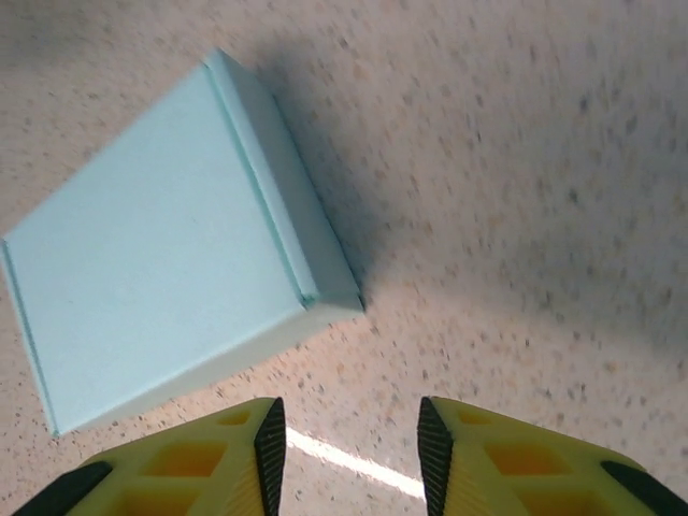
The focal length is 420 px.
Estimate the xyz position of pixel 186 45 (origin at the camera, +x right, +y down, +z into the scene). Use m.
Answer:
(-0.082, -0.111, 0.214)

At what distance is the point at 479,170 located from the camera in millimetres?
155

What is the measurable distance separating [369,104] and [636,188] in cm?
10.1

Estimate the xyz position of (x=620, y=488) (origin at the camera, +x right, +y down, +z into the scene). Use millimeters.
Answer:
(37, 30, 55)

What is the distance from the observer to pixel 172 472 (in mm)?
70

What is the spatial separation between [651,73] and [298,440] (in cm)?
19.0

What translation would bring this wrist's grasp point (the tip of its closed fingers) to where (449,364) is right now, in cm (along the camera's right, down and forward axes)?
(3.8, 0.4, 6.5)

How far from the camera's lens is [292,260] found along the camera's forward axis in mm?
140

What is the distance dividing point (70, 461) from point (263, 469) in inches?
9.51

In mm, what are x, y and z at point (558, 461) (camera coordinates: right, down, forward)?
(32, 30, 63)

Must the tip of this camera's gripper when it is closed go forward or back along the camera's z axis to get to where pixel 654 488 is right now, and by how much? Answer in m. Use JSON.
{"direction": "back", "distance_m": 0.037}

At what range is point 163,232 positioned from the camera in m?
0.16

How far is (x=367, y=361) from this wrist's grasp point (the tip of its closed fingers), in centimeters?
7.9

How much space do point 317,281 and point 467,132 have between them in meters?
0.08

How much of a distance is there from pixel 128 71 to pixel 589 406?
0.887 feet

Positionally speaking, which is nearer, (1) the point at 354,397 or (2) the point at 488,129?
(2) the point at 488,129

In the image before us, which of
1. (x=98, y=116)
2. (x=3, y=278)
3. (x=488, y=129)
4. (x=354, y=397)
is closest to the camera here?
(x=488, y=129)

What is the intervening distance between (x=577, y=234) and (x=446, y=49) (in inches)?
3.33

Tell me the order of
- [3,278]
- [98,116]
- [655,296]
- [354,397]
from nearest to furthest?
[655,296], [354,397], [98,116], [3,278]

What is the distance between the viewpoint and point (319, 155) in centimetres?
18.2

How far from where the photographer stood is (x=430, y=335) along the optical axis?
0.16m

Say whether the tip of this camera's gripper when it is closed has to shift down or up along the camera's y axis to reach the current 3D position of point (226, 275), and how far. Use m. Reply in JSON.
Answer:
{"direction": "up", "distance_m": 0.030}

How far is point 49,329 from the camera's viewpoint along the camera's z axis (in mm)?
190

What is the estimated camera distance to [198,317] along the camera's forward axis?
15.4 centimetres

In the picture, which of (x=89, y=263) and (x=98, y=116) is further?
(x=98, y=116)

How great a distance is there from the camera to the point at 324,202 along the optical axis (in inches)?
7.13

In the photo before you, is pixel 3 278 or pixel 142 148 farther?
pixel 3 278
